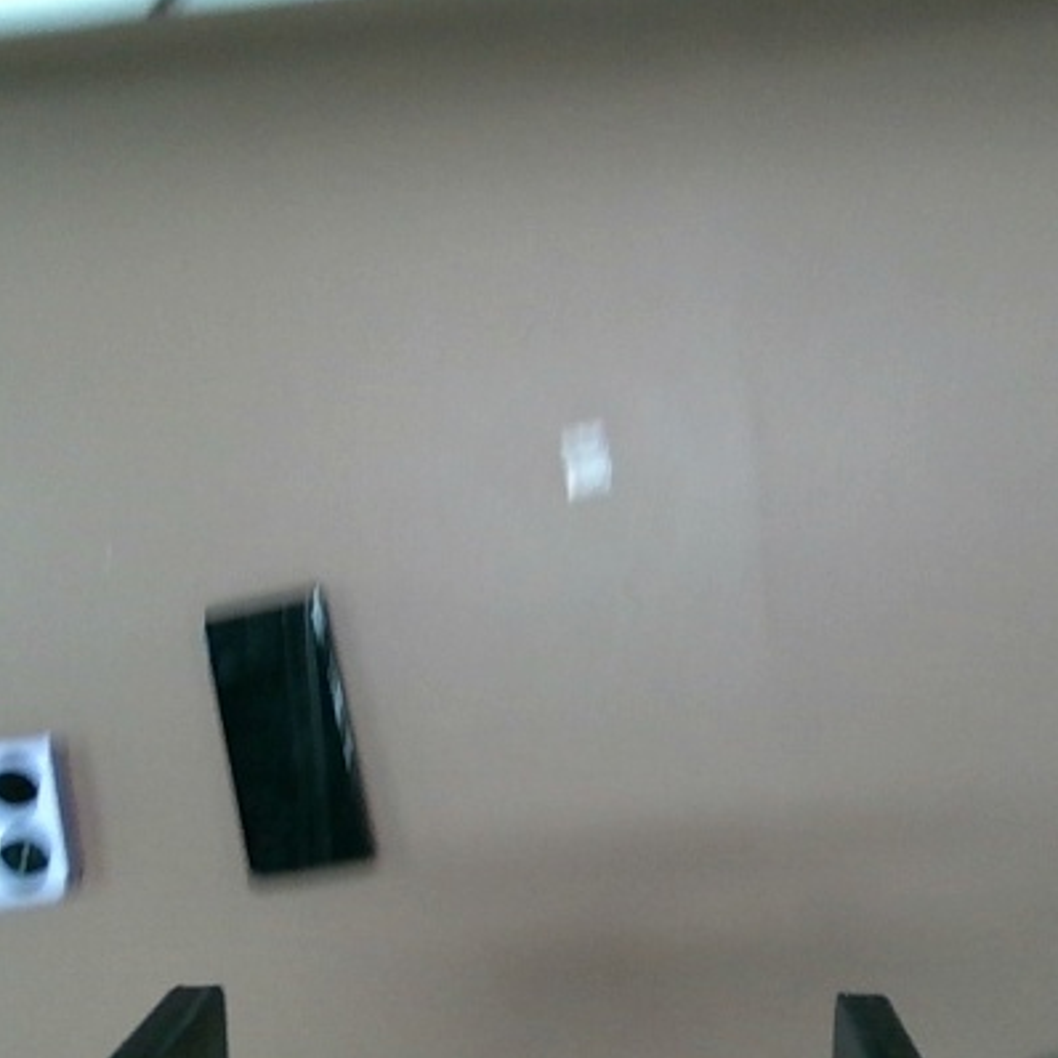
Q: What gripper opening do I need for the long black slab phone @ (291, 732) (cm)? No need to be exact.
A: About 7 cm.
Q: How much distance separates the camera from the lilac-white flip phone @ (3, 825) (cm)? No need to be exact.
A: About 58 cm.
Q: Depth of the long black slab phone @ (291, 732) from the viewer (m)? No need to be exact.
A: About 0.58 m.
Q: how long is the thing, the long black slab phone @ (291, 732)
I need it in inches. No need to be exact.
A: About 6 in.
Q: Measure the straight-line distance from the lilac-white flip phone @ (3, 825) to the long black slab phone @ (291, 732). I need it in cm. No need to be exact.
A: About 17 cm.
